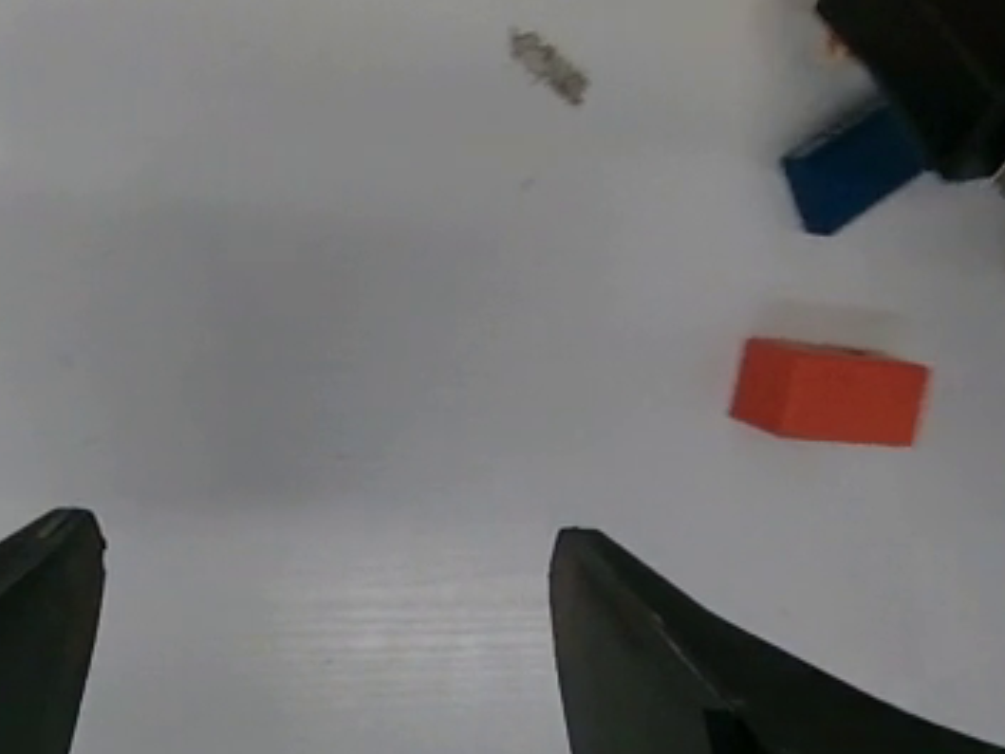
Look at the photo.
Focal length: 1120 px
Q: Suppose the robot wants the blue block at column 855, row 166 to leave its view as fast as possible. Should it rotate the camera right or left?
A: left
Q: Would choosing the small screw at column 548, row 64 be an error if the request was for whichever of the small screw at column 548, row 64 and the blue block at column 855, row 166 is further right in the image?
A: yes
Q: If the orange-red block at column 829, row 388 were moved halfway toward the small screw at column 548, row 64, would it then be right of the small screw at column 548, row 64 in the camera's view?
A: yes
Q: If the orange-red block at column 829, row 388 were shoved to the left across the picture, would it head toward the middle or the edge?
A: the middle
